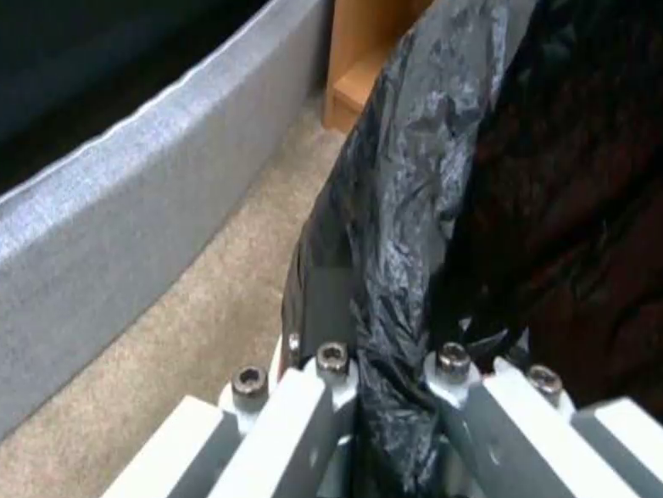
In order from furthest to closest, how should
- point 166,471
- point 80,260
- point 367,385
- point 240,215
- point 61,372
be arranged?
point 240,215 → point 61,372 → point 80,260 → point 367,385 → point 166,471

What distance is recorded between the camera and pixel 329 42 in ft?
2.343

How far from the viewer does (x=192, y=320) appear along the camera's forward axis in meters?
0.523

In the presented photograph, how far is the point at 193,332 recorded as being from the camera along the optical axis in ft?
1.689

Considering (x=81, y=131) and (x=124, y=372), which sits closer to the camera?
(x=81, y=131)

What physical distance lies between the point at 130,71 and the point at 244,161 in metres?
0.188

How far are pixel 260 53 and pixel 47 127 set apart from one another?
0.842 ft

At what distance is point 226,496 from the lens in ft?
0.218

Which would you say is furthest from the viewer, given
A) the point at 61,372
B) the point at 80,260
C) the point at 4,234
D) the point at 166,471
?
the point at 61,372

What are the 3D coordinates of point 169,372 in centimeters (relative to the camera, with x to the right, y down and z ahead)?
(-19.2, 11.0, 48.4)

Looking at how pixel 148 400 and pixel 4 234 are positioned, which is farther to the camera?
pixel 148 400

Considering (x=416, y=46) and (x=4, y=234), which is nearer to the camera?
(x=416, y=46)

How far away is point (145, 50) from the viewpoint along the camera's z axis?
430 mm

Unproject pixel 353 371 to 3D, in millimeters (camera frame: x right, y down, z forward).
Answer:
(5, 22, 100)

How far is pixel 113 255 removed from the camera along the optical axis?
16.92 inches

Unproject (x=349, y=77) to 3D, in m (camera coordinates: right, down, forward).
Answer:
(0.031, -0.221, 0.716)

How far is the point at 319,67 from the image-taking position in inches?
28.23

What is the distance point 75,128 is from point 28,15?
8.9 cm

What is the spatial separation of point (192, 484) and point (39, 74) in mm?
383

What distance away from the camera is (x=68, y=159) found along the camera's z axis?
1.268 feet

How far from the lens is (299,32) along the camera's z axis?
60.4cm

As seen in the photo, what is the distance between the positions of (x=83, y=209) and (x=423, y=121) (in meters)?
0.369

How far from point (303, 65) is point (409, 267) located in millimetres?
599
